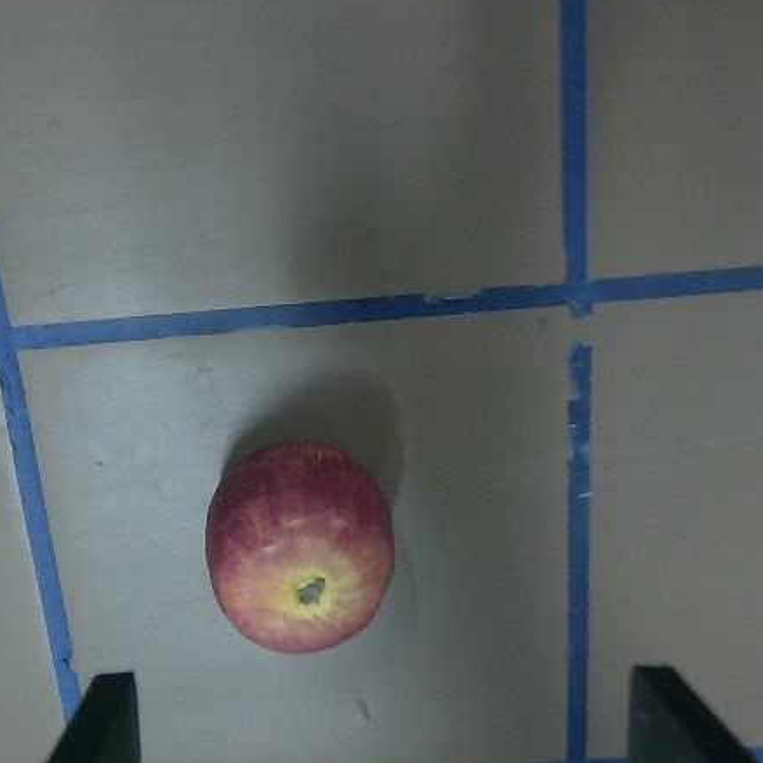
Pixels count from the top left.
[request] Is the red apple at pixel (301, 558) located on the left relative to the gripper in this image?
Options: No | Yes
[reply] Yes
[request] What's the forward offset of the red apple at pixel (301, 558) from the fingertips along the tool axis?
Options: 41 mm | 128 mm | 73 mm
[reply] 128 mm
